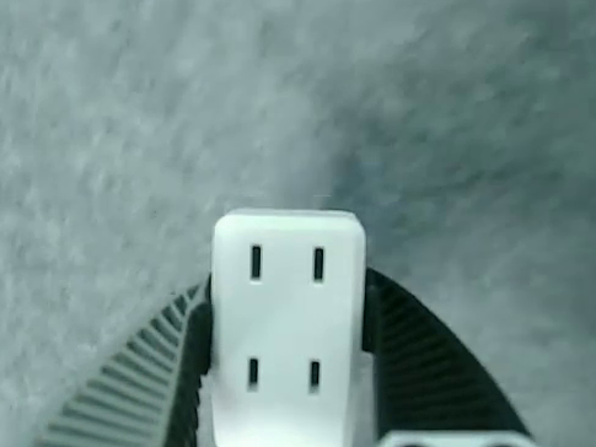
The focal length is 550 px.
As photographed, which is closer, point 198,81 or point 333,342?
point 333,342

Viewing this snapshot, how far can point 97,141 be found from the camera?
6.85 inches

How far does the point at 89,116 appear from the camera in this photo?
0.565 feet

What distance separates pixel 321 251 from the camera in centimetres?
11.1

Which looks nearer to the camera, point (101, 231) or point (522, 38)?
point (522, 38)

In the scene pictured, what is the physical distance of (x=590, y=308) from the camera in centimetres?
16.3

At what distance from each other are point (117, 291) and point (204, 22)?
0.092 metres

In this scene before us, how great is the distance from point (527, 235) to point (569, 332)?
3.2 cm

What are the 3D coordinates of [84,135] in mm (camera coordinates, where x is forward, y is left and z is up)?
(174, 68, 28)

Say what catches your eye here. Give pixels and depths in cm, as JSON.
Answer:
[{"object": "white outlet block", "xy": [290, 332], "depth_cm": 11.4}]

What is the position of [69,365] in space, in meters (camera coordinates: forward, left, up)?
(0.195, 0.080, -0.049)

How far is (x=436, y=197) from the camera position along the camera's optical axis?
0.160 m

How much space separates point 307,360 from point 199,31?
0.329ft

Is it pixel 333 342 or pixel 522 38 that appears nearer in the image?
pixel 333 342

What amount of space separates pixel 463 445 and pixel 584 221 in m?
0.102

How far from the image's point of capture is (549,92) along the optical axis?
0.490 ft

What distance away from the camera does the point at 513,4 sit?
145 millimetres

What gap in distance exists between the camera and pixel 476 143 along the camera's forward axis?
15.5 centimetres
